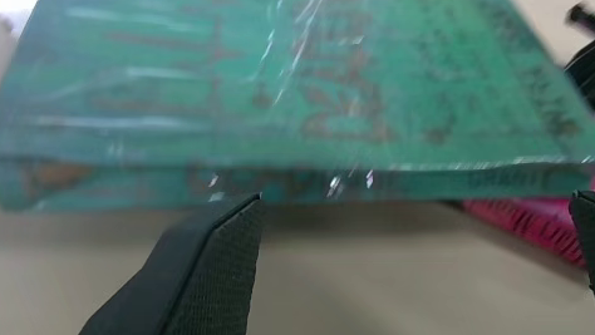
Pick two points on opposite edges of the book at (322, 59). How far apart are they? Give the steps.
Actual size ≈ 23.3 cm
Edges: (8, 66), (549, 55)
Size in pixels = sqrt((549 - 8)^2 + (66 - 55)^2) = 541 px
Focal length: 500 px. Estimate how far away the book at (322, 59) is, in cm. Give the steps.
Depth = focal length * actual size / size in pixels = 500 * 23.3 / 541 = 21.5 cm
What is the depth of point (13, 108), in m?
0.15
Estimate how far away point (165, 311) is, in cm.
6.0
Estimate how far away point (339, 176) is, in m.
0.17
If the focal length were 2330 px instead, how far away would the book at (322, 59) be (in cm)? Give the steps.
Depth = focal length * actual size / size in pixels = 2330 * 23.3 / 541 = 100.3 cm
